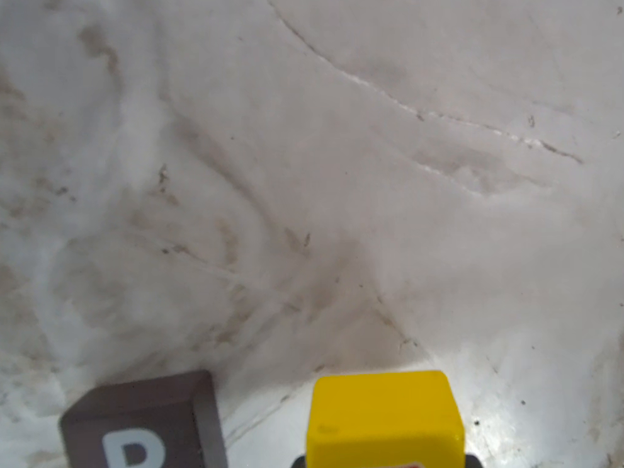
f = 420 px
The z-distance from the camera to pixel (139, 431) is 0.108 m.
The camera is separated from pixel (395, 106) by 0.107 m.
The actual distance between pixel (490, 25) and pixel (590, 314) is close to 0.081 m.
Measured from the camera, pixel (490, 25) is 0.103 m away.
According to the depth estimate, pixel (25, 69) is 0.113 m from the camera.
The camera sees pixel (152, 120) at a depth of 0.113 m.
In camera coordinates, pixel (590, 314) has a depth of 0.111 m.
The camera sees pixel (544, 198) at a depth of 0.107 m.
